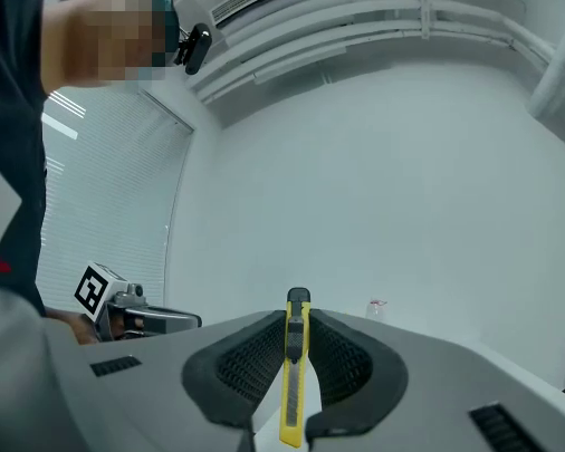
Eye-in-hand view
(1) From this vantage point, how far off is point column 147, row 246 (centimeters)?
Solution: 87.8 centimeters
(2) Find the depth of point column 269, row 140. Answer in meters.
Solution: 1.266 meters
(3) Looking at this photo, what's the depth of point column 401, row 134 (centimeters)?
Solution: 80.2 centimeters
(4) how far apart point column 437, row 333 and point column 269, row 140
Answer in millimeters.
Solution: 1615 millimeters
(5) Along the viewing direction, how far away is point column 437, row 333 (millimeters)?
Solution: 498 millimeters
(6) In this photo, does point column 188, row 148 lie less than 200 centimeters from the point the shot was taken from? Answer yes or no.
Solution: yes
